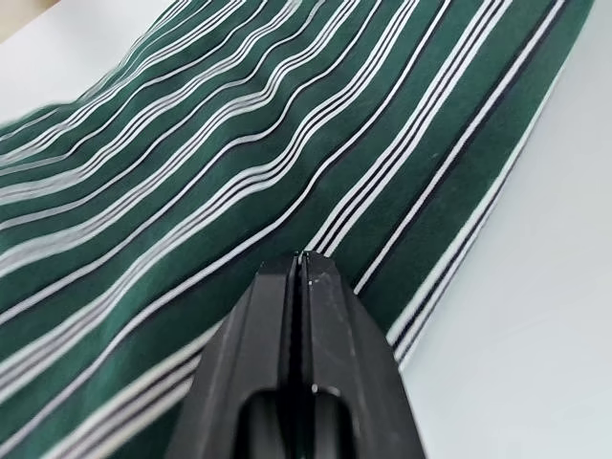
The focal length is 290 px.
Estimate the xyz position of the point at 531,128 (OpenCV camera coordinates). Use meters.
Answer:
(0.084, -0.044, 0.109)

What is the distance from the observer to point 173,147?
0.133m

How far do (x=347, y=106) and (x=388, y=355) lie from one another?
101 mm

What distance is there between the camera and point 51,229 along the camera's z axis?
4.71 inches

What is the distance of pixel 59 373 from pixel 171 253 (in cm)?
5.8

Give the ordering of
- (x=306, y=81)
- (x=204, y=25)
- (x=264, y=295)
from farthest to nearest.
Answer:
(x=204, y=25), (x=306, y=81), (x=264, y=295)

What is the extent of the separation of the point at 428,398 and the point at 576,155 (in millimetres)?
108

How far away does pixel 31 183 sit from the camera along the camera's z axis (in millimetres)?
134

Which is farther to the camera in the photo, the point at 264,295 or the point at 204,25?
the point at 204,25

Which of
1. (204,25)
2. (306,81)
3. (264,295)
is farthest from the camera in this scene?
(204,25)

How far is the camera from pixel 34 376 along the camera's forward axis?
0.336ft

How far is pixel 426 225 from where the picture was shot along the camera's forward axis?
0.319ft

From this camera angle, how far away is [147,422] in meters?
0.083

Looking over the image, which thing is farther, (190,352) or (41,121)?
(41,121)

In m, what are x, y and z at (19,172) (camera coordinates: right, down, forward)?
(-0.140, -0.035, 0.139)

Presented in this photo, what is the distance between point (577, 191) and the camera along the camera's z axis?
10.8 centimetres

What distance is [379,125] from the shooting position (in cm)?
11.4

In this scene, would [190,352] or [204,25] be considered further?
[204,25]

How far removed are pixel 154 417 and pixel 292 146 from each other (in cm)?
10.1

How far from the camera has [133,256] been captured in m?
0.108

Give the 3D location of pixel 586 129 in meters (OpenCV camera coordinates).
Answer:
(0.111, -0.046, 0.114)

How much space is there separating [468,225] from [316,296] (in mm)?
62

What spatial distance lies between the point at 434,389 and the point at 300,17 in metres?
0.191
